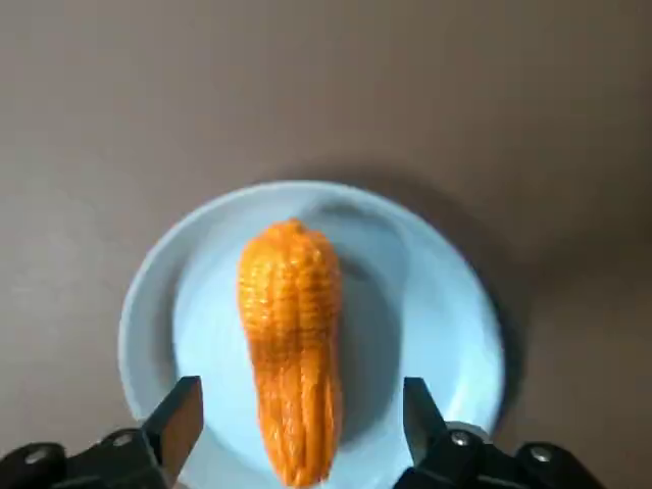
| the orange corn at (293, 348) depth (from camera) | 16 centimeters |
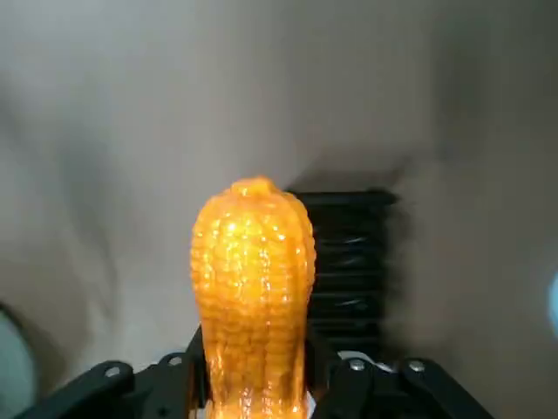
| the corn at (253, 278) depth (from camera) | 11 centimeters |
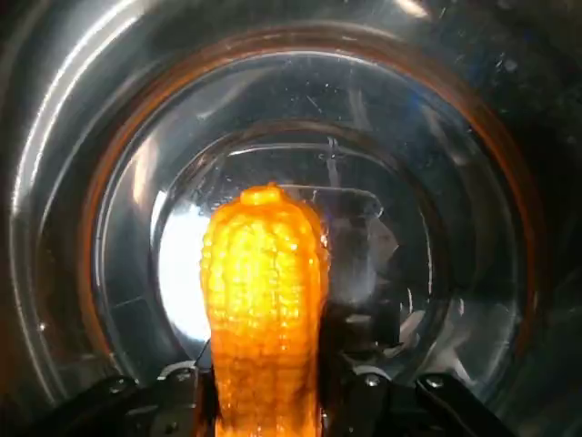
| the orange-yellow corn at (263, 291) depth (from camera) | 11 centimeters |
